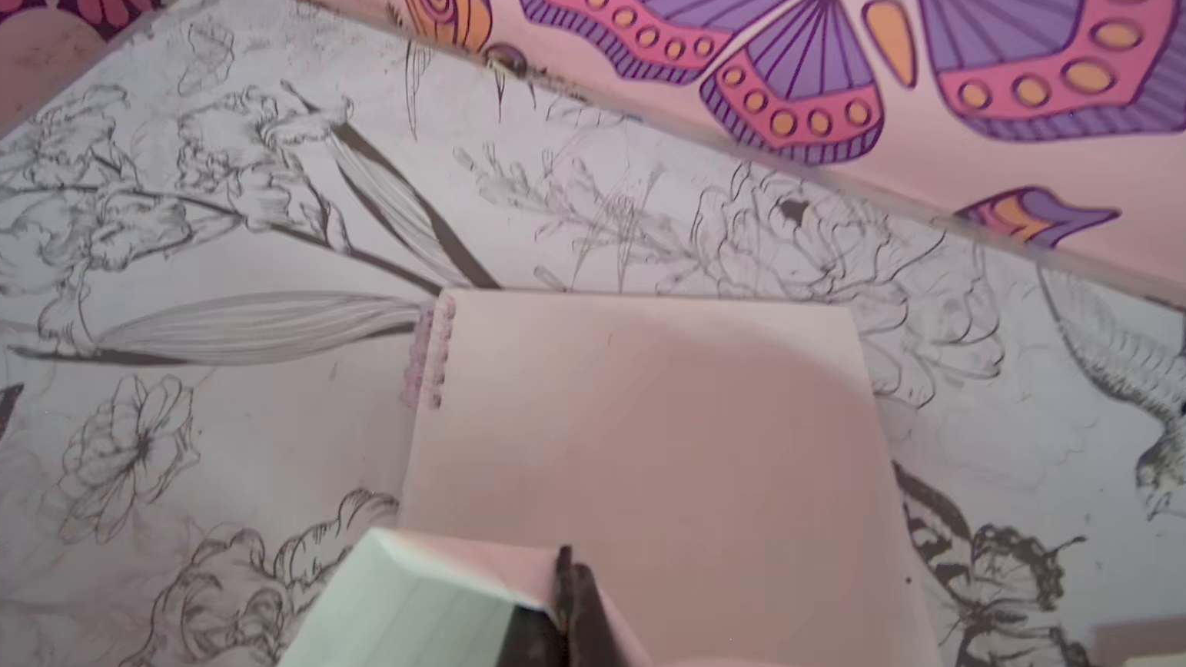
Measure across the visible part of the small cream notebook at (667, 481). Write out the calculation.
Physical size ≈ 18.7 cm
Edges: (410, 456), (900, 505)
Apparent size = √((900 − 410)² + (505 − 456)²) = 492 px
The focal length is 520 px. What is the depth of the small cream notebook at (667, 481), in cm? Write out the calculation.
Depth = focal length × physical size / apparent size = 520 × 18.7 / 492 = 19.8 cm
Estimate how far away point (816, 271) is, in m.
0.24
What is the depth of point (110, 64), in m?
0.32
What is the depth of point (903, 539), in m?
0.19
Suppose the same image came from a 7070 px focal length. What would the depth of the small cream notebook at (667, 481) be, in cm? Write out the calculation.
Depth = focal length × physical size / apparent size = 7070 × 18.7 / 492 = 268.7 cm
